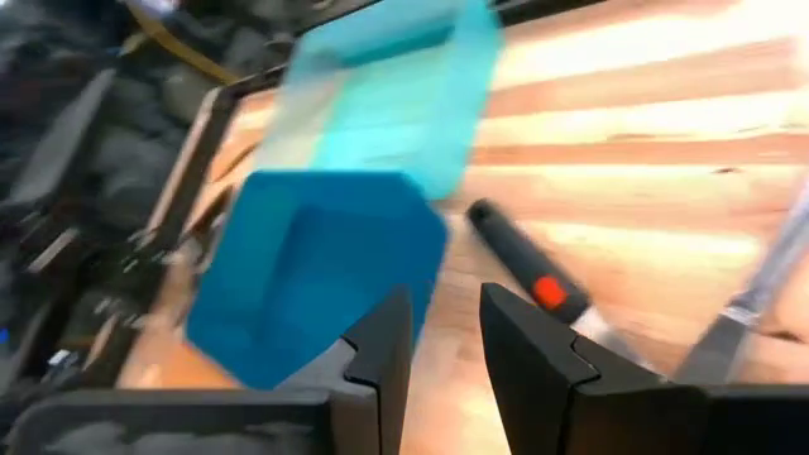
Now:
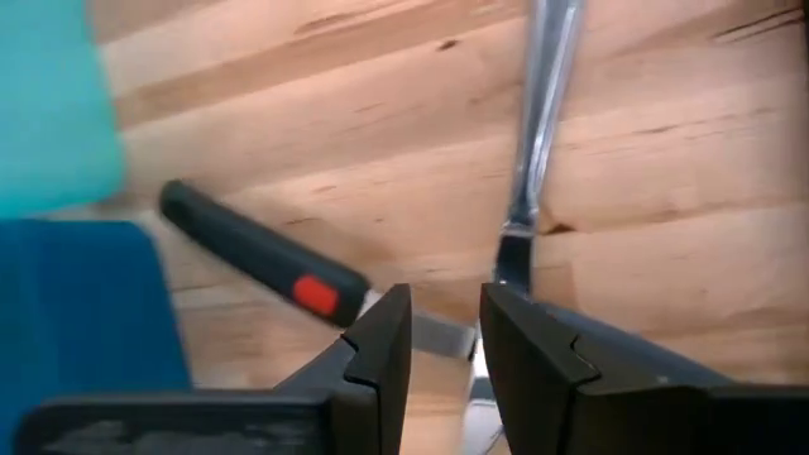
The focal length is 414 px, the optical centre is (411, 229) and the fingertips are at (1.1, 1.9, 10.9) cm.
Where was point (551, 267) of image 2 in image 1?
[764, 364]
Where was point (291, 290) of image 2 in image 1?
[532, 284]
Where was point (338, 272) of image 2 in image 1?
[569, 286]
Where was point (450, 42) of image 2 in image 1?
[730, 169]
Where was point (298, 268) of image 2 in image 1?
[544, 272]
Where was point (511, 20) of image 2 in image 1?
[793, 166]
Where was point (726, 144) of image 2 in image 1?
out of view
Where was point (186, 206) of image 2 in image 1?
[485, 213]
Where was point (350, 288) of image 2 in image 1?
[575, 298]
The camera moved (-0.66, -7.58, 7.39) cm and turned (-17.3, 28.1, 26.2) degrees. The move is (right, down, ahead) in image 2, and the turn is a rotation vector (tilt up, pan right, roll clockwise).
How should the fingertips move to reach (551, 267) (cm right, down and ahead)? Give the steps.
In image 1: (764, 364)
Lens distortion: small
With the camera's turn undone = (764, 364) rotated by (17.3, -28.1, -26.2) degrees = (497, 131)
Parallax in y = 131 - 267 = -136 px
Pixels from centre = 131 - 229 = -98 px
Depth = (focal length * move down - pixels from centre * move ahead) / parallax = (414 * (-7.58) - (-98) * 7.39) / (-136) = (-3138.12 - (-724.22)) / (-136) = -2413.9 / (-136) = 17.7 cm
Right of the camera = (x - centre x) * depth / focal length = (551 - 411) * 17.7 / 414 = 6.0 cm
Down from the camera = (y - centre y) * depth / focal length = (267 - 229) * 17.7 / 414 = 1.6 cm
Offset = (right, down, depth) - fingertips = (6.0, 1.6, 17.7) - (1.1, 1.9, 10.9) = (4.9, -0.3, 6.8) cm
Between the fingers? no
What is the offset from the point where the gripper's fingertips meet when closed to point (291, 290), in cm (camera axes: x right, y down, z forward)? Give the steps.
In image 1: (532, 284)
Lens distortion: small
With the camera's turn undone = (532, 284) rotated by (17.3, -28.1, -26.2) degrees = (313, 148)
Parallax in y = 148 - 290 = -142 px
Pixels from centre = 148 - 229 = -81 px
Depth = (focal length * move down - pixels from centre * move ahead) / parallax = (414 * (-7.58) - (-81) * 7.39) / (-142) = (-3138.12 - (-598.59)) / (-142) = -2539.53 / (-142) = 17.9 cm
Right of the camera = (x - centre x) * depth / focal length = (291 - 411) * 17.9 / 414 = -5.2 cm
Down from the camera = (y - centre y) * depth / focal length = (290 - 229) * 17.9 / 414 = 2.6 cm
Offset = (right, down, depth) - fingertips = (-5.2, 2.6, 17.9) - (1.1, 1.9, 10.9) = (-6.3, 0.7, 7.0) cm
Between the fingers? no
